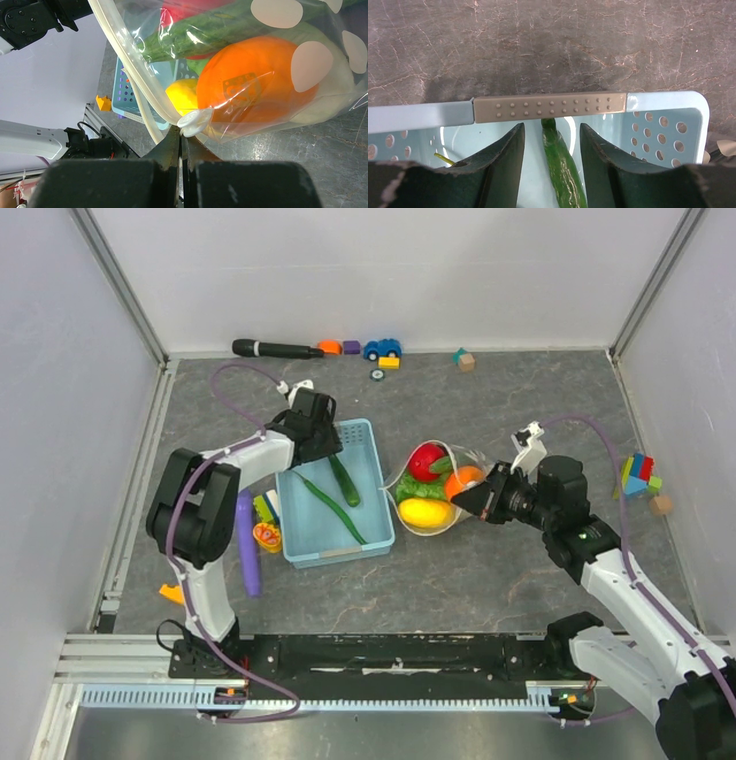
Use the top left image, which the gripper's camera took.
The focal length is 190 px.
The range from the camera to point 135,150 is 0.499 meters.
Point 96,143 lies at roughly 0.537 meters from the camera.
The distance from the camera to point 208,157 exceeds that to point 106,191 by 0.051 meters.
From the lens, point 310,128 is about 0.226 meters away.
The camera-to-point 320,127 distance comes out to 0.219 meters.
